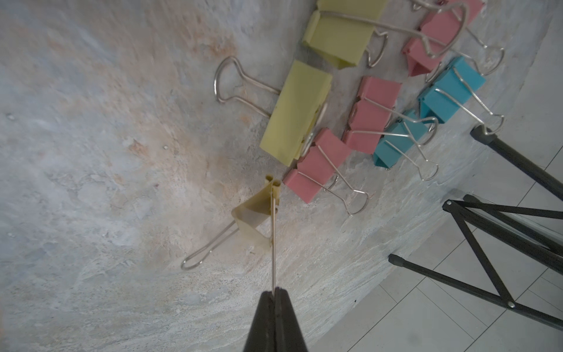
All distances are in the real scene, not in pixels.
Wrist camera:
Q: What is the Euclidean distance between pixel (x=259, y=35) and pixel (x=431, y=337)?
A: Just about 63 cm.
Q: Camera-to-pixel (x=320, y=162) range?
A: 15 cm.
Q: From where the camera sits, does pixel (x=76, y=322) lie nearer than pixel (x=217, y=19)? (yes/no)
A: No.
